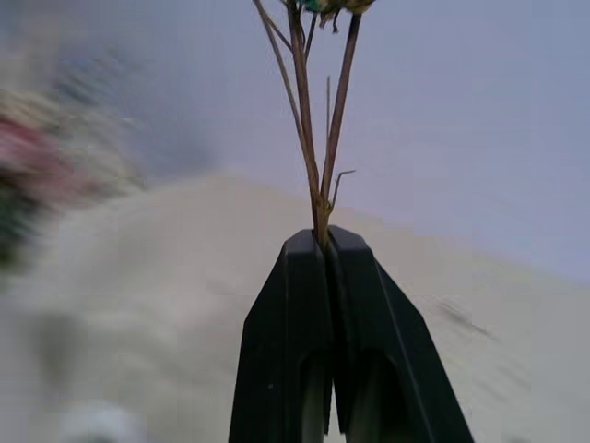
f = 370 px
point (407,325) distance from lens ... 64 millimeters.
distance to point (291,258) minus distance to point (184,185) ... -798 millimeters.
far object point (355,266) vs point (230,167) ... Point (230,167).
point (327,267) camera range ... 82 millimeters.
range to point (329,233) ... 89 millimeters.
